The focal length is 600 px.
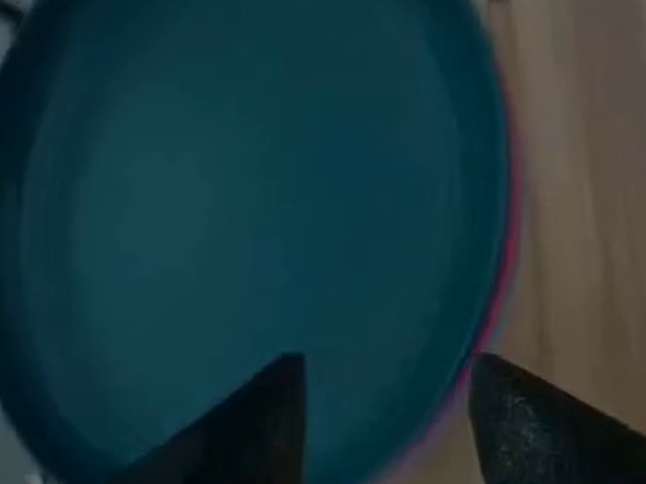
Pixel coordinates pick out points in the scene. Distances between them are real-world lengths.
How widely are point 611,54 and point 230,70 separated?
135 mm

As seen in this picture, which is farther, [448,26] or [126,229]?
[126,229]

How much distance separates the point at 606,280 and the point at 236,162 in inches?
5.27

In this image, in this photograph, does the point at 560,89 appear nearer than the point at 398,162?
No

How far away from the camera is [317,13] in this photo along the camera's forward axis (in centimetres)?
20.1

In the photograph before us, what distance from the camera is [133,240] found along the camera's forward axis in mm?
226

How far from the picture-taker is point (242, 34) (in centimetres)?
21.5

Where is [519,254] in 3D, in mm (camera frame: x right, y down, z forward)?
(72, 5, 215)

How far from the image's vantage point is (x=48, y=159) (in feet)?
0.809

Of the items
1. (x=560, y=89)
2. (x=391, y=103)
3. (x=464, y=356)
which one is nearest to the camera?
(x=464, y=356)

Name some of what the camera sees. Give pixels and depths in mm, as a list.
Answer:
- teal plate [212,221]: 212 mm

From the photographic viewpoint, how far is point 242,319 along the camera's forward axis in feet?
0.659

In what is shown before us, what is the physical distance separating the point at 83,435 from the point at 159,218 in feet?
0.274

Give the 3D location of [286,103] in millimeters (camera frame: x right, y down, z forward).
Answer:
(-12, -46, 205)

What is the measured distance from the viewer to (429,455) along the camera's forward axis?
0.204m

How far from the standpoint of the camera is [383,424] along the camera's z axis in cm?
16.6

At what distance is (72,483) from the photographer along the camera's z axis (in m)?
0.198

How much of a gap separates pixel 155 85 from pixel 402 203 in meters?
0.111
